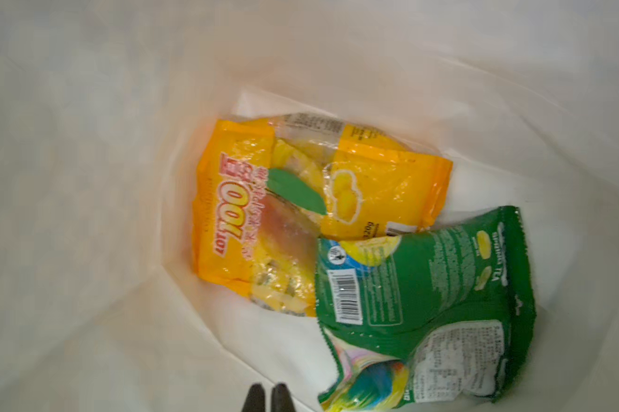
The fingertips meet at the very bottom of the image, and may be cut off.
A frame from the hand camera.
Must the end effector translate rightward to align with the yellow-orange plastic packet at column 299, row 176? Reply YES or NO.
YES

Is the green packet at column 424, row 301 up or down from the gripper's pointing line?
down

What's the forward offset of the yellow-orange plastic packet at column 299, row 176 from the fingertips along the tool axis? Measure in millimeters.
147 mm

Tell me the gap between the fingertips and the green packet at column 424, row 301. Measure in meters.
0.141 m

